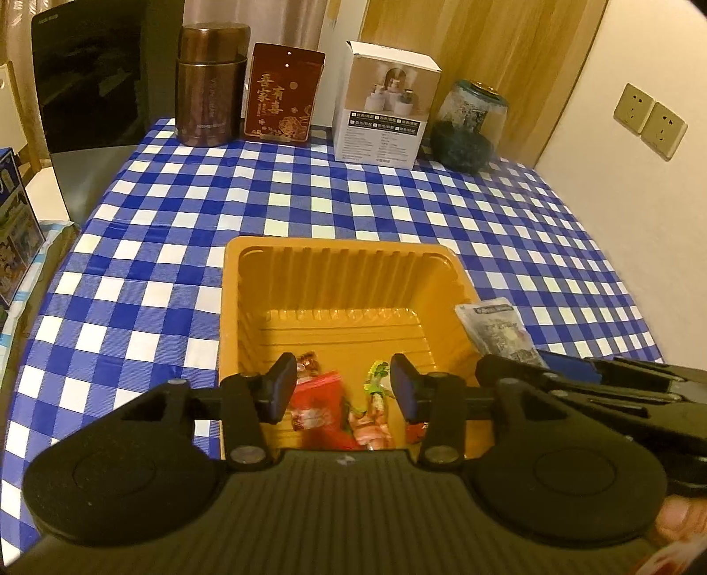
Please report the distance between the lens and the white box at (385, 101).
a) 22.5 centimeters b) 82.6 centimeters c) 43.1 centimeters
c) 43.1 centimeters
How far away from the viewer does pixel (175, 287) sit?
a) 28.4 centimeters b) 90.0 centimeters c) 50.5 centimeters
a) 28.4 centimeters
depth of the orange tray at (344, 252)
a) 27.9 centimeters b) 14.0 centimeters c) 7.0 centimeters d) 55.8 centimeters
a) 27.9 centimeters
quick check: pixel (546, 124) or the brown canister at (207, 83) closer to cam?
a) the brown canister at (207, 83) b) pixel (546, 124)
a) the brown canister at (207, 83)
